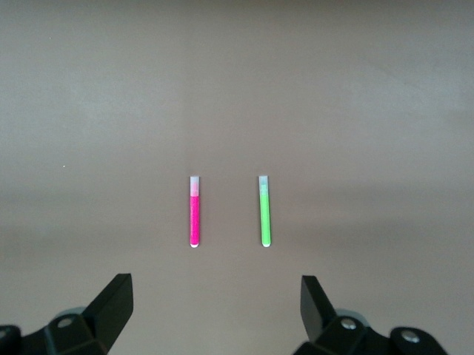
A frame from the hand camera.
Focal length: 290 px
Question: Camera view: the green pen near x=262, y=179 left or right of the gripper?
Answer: Right.

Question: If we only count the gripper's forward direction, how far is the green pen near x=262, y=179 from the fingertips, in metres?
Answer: Approximately 0.358 m.

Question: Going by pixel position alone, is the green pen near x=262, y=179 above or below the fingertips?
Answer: Above.

